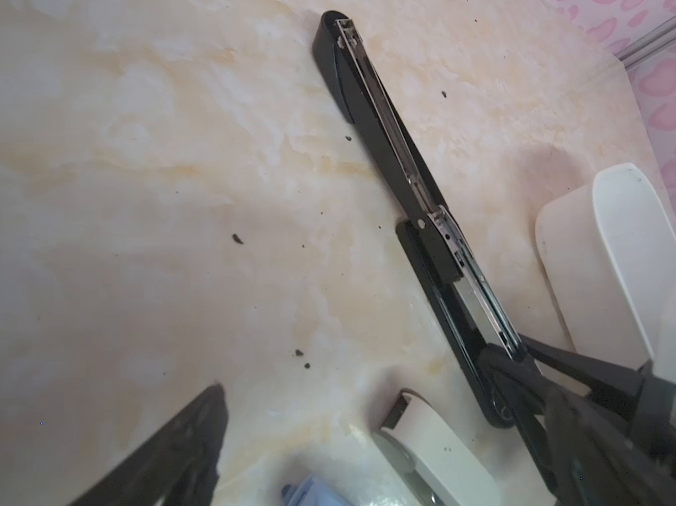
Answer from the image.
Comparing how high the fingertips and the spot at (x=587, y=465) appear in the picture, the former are higher.
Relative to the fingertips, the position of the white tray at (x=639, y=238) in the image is higher.
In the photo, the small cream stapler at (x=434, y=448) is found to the right of the gripper.
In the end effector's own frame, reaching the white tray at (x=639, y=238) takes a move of 0.290 metres right, 0.097 metres down and 0.253 metres forward.
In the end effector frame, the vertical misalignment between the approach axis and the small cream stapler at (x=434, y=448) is 0.080 metres down.
